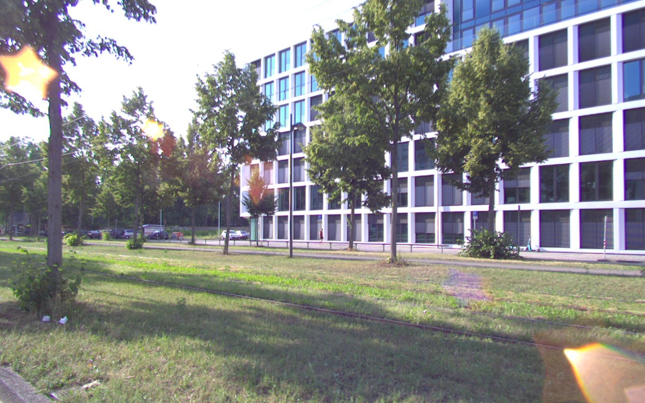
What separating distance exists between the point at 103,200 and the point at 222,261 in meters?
43.3

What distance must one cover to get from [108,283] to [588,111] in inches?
1338

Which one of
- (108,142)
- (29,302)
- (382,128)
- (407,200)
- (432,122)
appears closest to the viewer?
(29,302)

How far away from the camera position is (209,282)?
36.2 ft

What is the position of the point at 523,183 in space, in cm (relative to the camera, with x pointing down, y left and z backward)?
(-137, -1626, -3472)

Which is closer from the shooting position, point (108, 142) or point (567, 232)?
point (108, 142)

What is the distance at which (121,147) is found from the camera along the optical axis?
27.8 metres

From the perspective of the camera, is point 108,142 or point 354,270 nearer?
point 354,270

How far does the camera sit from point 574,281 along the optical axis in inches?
417

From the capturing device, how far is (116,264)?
16501mm

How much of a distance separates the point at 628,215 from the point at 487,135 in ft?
45.5

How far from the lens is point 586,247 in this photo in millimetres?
31696

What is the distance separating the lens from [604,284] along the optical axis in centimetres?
1020

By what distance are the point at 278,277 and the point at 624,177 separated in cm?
2944

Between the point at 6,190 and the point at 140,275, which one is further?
the point at 6,190

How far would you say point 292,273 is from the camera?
1329 cm

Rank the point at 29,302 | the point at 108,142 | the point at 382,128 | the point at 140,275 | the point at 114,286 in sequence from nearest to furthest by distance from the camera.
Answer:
1. the point at 29,302
2. the point at 114,286
3. the point at 140,275
4. the point at 382,128
5. the point at 108,142

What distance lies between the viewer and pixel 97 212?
5393cm

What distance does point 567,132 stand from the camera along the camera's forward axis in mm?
32950

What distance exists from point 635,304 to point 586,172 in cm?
3729

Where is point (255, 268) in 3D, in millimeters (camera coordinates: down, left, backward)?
(2354, 2454, -15002)

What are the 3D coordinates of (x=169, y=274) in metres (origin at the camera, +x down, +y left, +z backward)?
(2.18, 4.71, -12.61)

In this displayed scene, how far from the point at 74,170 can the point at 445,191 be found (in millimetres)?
31344
